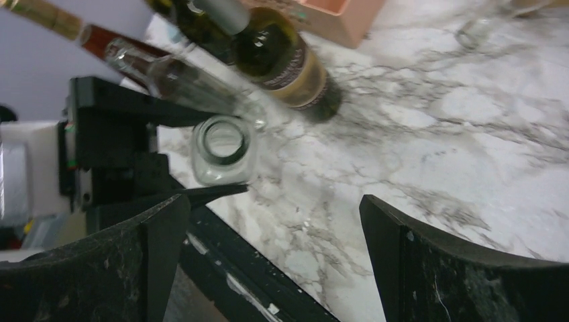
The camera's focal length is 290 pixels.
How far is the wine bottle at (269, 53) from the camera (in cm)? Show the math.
True span ~ 6.8 cm
Edge pixels: (244, 73), (297, 32)
Span in pixels = sqrt((297 - 244)**2 + (73 - 32)**2) = 67 px
Depth = focal length * true span / span in pixels = 290 * 6.8 / 67 = 29.4 cm
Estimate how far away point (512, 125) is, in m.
0.342
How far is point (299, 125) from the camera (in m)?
0.474
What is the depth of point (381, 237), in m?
0.116
